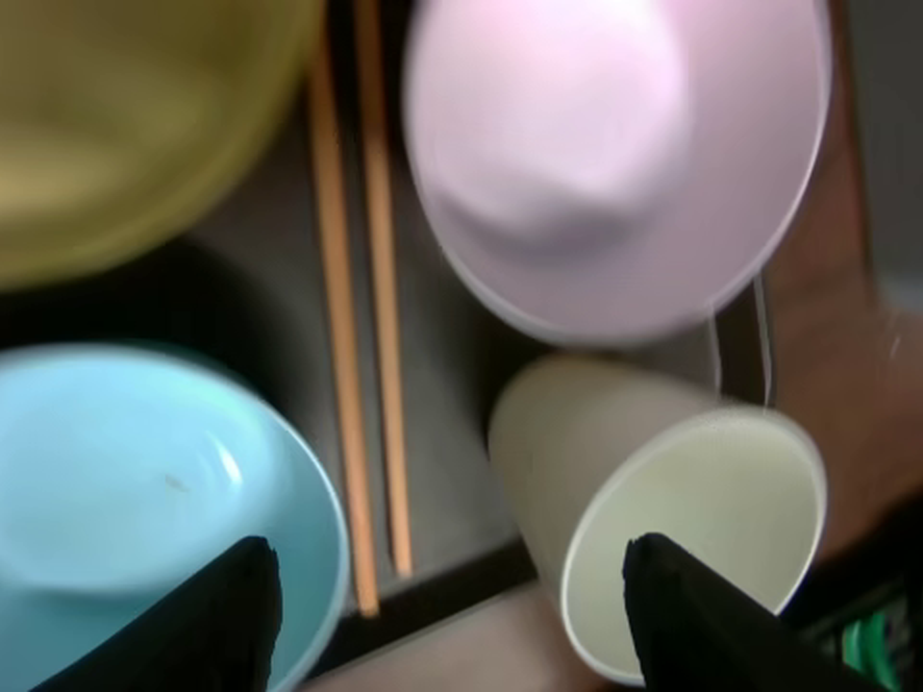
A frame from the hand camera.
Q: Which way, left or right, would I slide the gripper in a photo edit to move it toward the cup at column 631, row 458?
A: right
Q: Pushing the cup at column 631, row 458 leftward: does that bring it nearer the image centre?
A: yes
